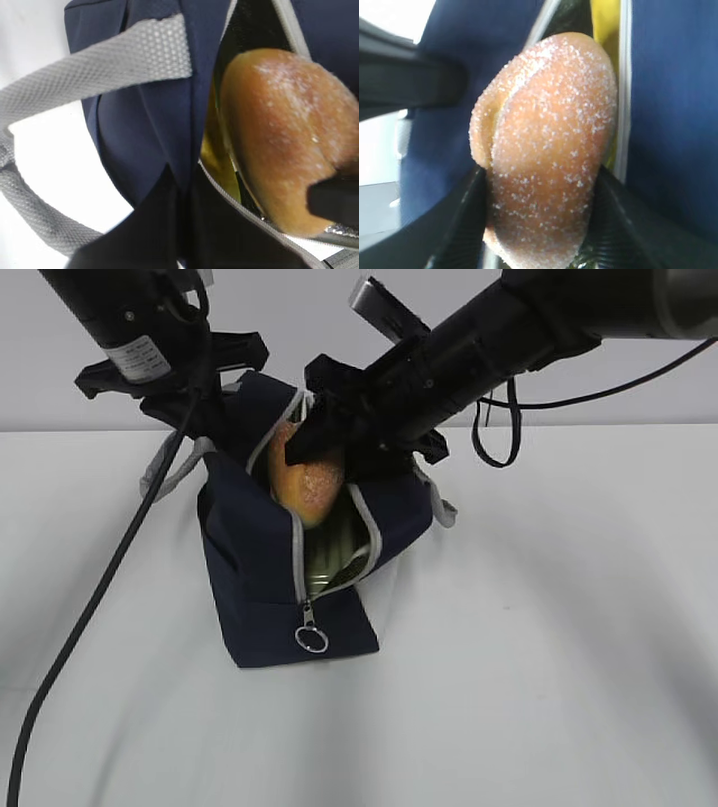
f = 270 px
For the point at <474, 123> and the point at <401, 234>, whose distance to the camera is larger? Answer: the point at <474, 123>
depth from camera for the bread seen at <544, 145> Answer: 9.3 cm
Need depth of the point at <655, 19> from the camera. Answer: 10.1 cm
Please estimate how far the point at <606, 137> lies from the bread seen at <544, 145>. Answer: 2.5 cm
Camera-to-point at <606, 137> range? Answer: 10.1 cm
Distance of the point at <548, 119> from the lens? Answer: 9.3 cm
